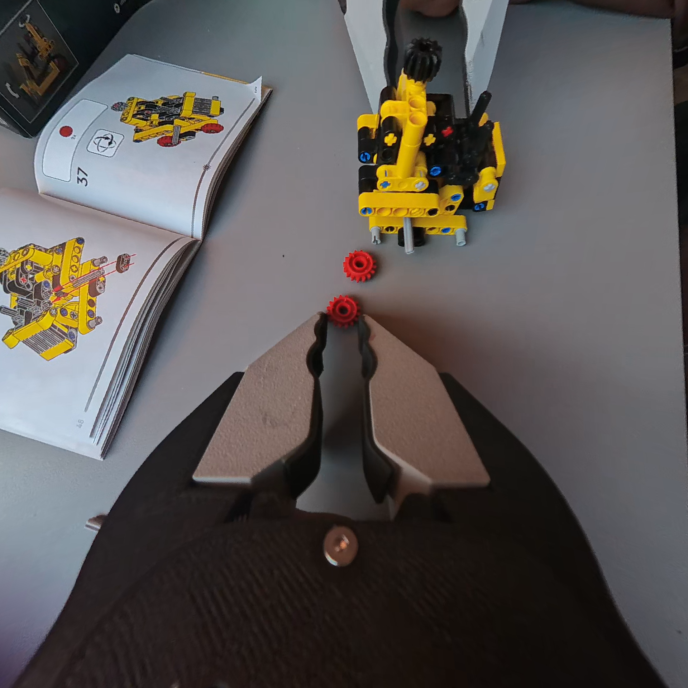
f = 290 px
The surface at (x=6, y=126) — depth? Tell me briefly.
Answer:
The surface at (x=6, y=126) is at a depth of 17.4 cm.
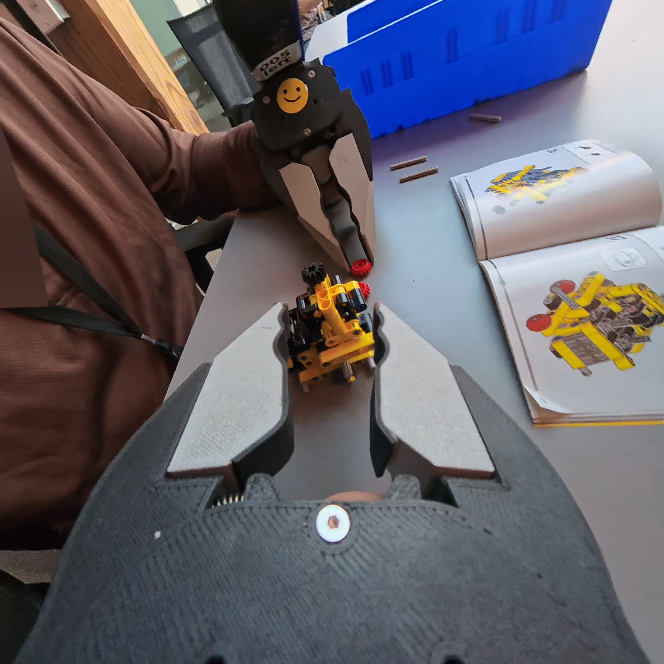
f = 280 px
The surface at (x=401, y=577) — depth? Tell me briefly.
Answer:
The surface at (x=401, y=577) is at a depth of 4.4 cm.
